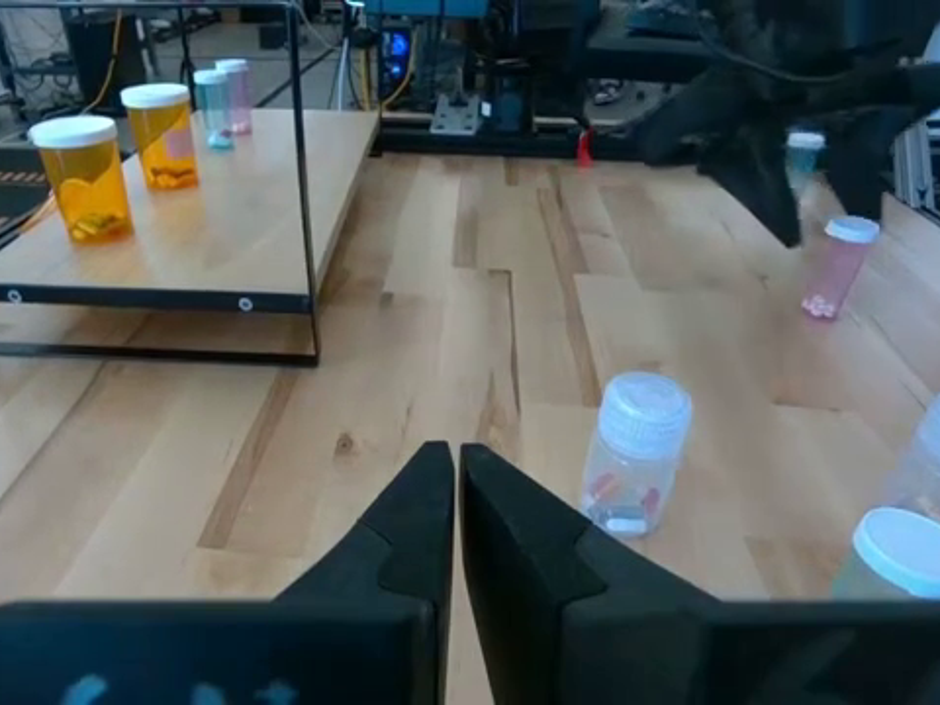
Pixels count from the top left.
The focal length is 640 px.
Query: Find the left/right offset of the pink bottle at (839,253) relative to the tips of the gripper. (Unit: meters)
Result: 0.244 m to the right.
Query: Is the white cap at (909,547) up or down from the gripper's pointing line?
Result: Down.
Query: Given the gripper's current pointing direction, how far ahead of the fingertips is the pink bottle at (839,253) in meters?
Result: Roughly 0.267 m.
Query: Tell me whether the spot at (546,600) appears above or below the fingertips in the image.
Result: Below.
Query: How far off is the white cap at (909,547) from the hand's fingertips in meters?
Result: Roughly 0.154 m.
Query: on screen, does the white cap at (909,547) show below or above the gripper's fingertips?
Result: Below.
